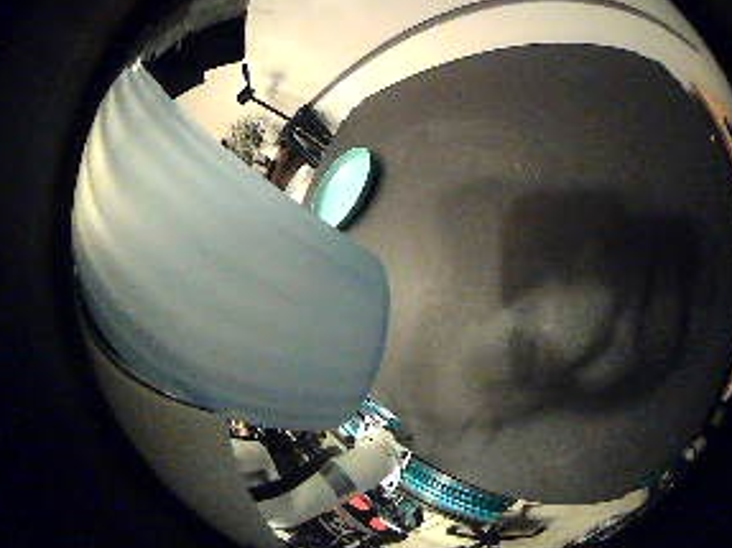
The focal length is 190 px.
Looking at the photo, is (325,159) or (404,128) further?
(325,159)

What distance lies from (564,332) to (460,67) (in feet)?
2.186

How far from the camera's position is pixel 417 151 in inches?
13.48

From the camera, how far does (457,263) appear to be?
0.786 ft

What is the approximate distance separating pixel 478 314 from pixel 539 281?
82 mm

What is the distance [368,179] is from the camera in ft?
1.296

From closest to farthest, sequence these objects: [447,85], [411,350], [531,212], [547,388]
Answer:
1. [547,388]
2. [531,212]
3. [411,350]
4. [447,85]

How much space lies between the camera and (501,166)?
20.5cm

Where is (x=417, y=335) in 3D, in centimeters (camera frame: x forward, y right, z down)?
(26.9, 6.9, 8.9)

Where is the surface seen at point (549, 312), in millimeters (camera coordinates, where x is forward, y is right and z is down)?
(146, 186, 51)

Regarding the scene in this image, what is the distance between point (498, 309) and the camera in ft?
0.624

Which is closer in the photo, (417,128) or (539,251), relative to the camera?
(539,251)

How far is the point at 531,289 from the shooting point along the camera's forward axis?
0.539 ft

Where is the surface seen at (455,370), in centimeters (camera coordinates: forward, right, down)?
(21.8, 10.4, 12.7)

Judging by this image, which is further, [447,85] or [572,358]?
[447,85]

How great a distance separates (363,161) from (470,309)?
0.445 m

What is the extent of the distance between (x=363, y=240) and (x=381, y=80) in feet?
2.279

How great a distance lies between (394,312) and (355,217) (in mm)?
242

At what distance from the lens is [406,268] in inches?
11.94

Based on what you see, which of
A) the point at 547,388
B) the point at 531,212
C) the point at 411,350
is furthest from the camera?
the point at 411,350

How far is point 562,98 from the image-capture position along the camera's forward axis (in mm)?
116

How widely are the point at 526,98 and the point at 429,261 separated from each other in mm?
352

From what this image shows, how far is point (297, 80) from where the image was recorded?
0.645 meters
